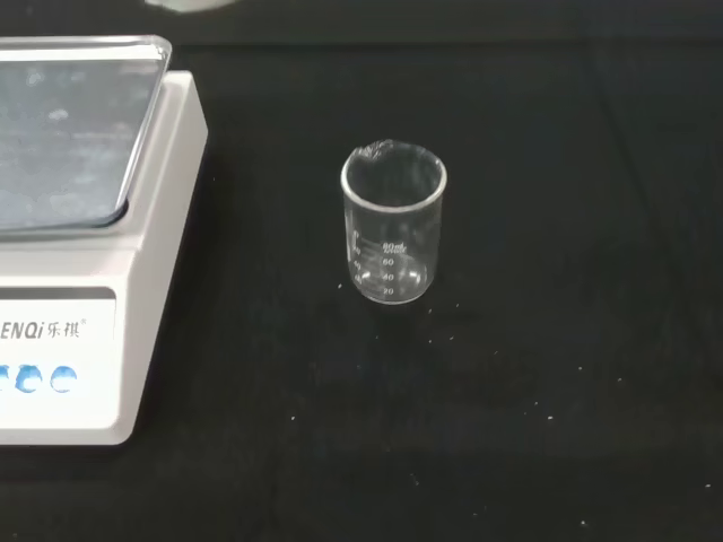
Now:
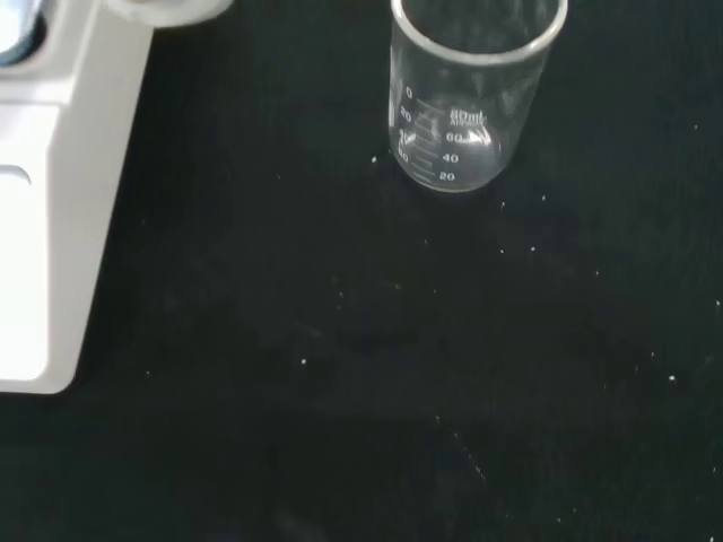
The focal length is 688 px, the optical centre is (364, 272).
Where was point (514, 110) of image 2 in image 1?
[424, 242]
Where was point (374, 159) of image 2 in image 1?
[340, 286]
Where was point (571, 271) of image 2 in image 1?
[477, 351]
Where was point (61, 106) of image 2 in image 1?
[136, 250]
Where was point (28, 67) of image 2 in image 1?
[115, 228]
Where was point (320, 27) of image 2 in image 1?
[301, 205]
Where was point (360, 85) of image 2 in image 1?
[330, 239]
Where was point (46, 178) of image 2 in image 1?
[126, 294]
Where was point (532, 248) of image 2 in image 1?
[451, 338]
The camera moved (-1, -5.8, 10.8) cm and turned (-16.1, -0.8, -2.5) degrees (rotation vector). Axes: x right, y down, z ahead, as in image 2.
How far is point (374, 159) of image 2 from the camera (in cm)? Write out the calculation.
Same point in image 1: (340, 286)
Lens distortion: small
Without the rotation = (340, 286) rotated by (16.1, 0.8, 2.5) degrees = (353, 88)
Shift in y = 88 - 159 = -71 px
Pixels from centre = 88 - 272 = -184 px
Depth = (focal length * move down - pixels from centre * move ahead) / shift = (688 * (-5.8) - (-184) * 10.8) / (-71) = (-3990.4 - (-1987.2)) / (-71) = -2003.2 / (-71) = 28.2 cm
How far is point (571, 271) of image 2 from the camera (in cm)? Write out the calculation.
Same point in image 1: (477, 351)
Lens distortion: small
Without the rotation = (477, 351) rotated by (16.1, 0.8, 2.5) degrees = (488, 161)
Shift in y = 161 - 271 = -110 px
Pixels from centre = 161 - 272 = -111 px
Depth = (focal length * move down - pixels from centre * move ahead) / shift = (688 * (-5.8) - (-111) * 10.8) / (-110) = (-3990.4 - (-1198.8)) / (-110) = -2791.6 / (-110) = 25.4 cm
